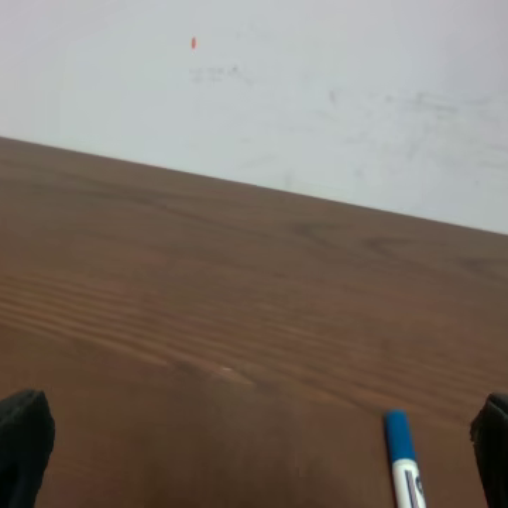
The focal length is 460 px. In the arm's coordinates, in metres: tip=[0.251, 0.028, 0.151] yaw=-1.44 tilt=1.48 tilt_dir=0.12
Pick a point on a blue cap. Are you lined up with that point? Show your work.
Blue cap: pixel (395, 418)
Going straight down, the gripper lands: below the picture
Offset right in the picture ≈ 0.111 m
Offset up in the picture ≈ 0.136 m
Picture right, in the arm's axes = (cos(yaw), sin(yaw)) = (cos(-1.44), sin(-1.44)) = (0.130, -0.991)
Picture up, in the arm's axes = (-sin(yaw), cos(yaw)) = (0.991, 0.130)
Move = offset right × picture right + offset up × picture up = 0.111 × (0.130, -0.991) + 0.136 × (0.991, 0.130) = (0.149, -0.092) m
Target = tip + move = (0.251, 0.028) + (0.149, -0.092) = (0.400, -0.064) m
Length of the move = √(0.149² + (-0.092)²) = 0.175 m
Lined up (within 0.02 m)? 0.175 ≥ 0.02, so no
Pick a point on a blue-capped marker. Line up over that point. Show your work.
Blue-capped marker: pixel (405, 472)
Going straight down, the gripper lands: below the picture
Offset right in the picture ≈ 0.105 m
Offset up in the picture ≈ 0.095 m
Picture right, in the arm's axes = (cos(yaw), sin(yaw)) = (cos(-1.44), sin(-1.44)) = (0.130, -0.991)
Picture up, in the arm's axes = (-sin(yaw), cos(yaw)) = (0.991, 0.130)
Move = offset right × picture right + offset up × picture up = 0.105 × (0.130, -0.991) + 0.095 × (0.991, 0.130) = (0.108, -0.092) m
Target = tip + move = (0.251, 0.028) + (0.108, -0.092) = (0.359, -0.064) m
Length of the move = √(0.108² + (-0.092)²) = 0.142 m
Lined up already (within 0.02 m)? 0.142 ≥ 0.02, so no
